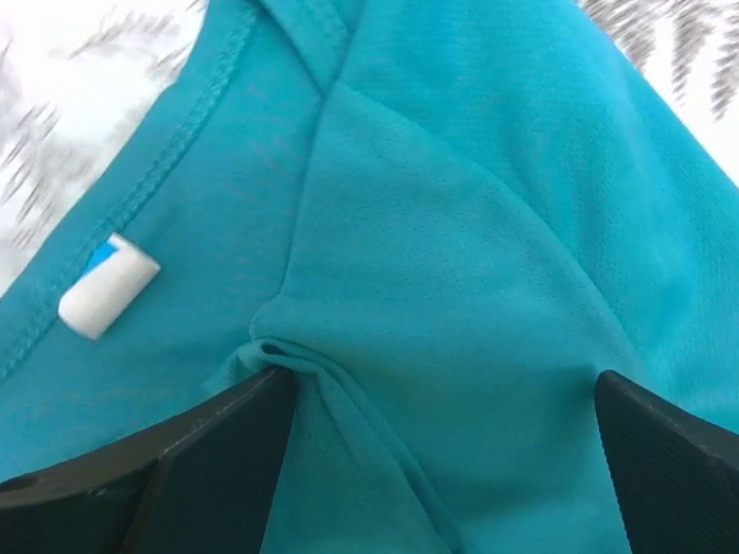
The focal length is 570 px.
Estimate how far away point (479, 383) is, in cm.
14.2
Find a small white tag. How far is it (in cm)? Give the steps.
Position in the image: (119, 271)
Opposite edges: (70, 328), (138, 248)
Size in the image = √((138 - 70)² + (328 - 248)²) = 105 px
True size ≈ 2.5 cm
Depth = focal length · true size / size in the image = 570 · 2.5 / 105 = 13.6 cm
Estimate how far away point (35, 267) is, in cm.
14.1
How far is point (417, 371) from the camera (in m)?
0.141
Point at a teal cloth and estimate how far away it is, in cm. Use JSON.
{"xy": [407, 189], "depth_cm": 14.0}
